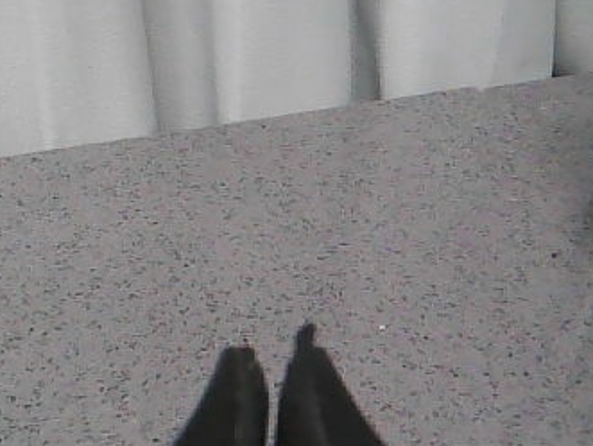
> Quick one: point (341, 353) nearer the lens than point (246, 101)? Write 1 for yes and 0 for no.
1
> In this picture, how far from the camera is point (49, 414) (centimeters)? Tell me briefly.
It's 37.1 cm away.
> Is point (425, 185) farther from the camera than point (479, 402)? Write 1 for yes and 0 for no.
1
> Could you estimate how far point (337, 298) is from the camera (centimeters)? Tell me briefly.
Estimated at 43.3 cm.
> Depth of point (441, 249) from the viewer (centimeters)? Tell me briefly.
About 46.5 cm from the camera.
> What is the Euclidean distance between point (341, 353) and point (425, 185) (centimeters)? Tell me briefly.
About 14.6 cm, straight-line.
